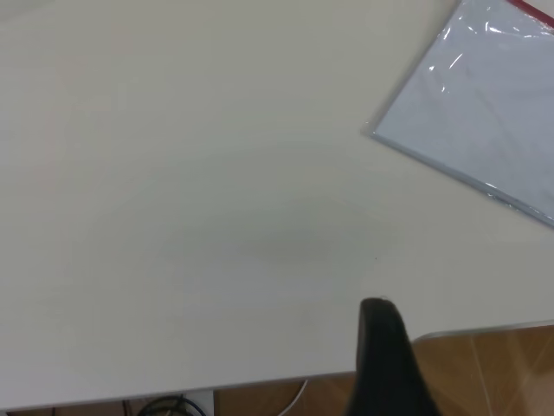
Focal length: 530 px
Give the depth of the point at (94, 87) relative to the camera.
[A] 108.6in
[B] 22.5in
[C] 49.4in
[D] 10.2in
[B]

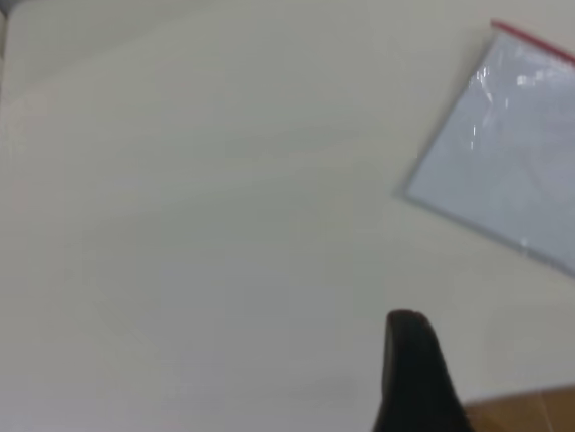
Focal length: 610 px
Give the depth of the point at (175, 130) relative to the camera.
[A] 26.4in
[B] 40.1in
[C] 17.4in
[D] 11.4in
[A]

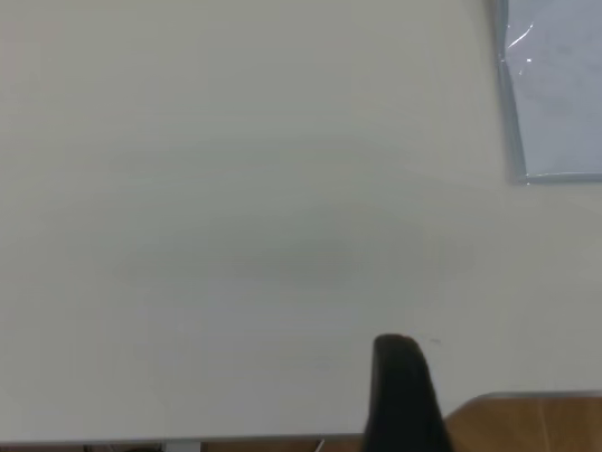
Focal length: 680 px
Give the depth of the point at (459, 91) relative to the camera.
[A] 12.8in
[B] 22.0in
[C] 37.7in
[B]

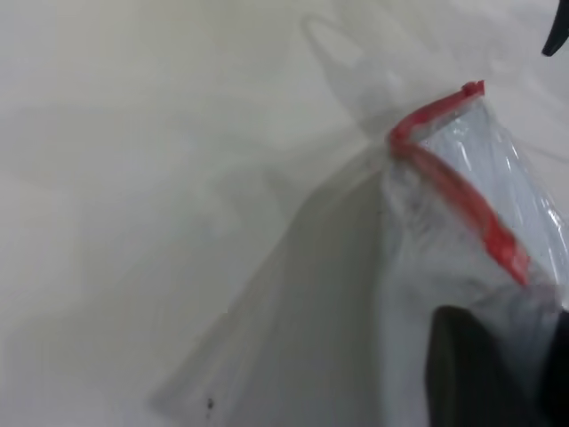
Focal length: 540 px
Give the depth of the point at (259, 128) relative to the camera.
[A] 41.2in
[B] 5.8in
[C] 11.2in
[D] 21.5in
[C]

